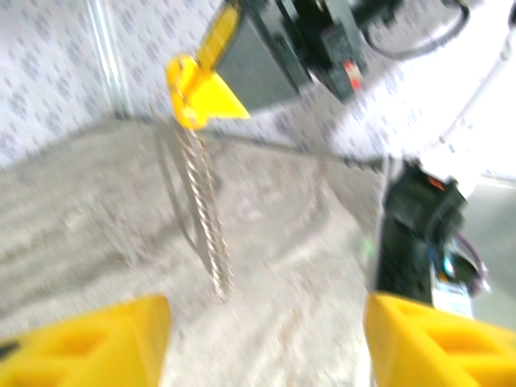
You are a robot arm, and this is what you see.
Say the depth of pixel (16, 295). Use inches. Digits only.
15.9
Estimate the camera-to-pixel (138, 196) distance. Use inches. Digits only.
22.5
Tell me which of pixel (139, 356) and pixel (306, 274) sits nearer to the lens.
pixel (139, 356)
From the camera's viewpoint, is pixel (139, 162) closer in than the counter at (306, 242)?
No.
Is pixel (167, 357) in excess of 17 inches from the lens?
No.
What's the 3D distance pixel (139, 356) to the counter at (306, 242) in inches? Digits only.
17.1
